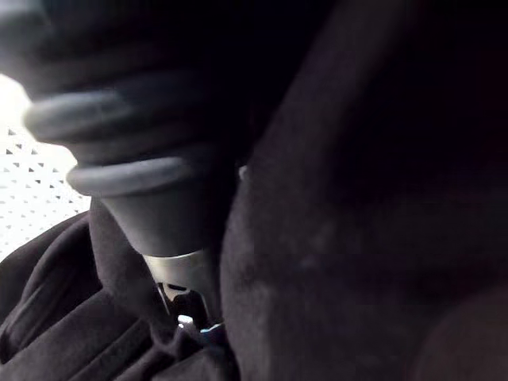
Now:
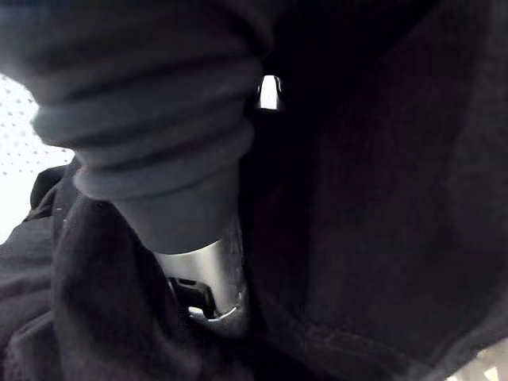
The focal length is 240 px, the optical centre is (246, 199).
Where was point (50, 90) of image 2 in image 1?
on the gripper
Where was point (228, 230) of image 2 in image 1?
on the gripper
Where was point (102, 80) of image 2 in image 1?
on the gripper
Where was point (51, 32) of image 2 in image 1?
on the gripper
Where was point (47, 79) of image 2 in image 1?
on the gripper
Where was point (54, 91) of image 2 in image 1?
on the gripper
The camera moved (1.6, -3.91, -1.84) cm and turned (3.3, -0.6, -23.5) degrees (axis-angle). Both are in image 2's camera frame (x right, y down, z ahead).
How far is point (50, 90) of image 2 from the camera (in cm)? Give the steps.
Same point in image 1: it moves with the camera, so can't triangulate
Depth by eye ~ 4.8 cm
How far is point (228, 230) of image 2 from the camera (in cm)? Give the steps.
Same point in image 1: it moves with the camera, so can't triangulate
Depth by eye ~ 6.1 cm
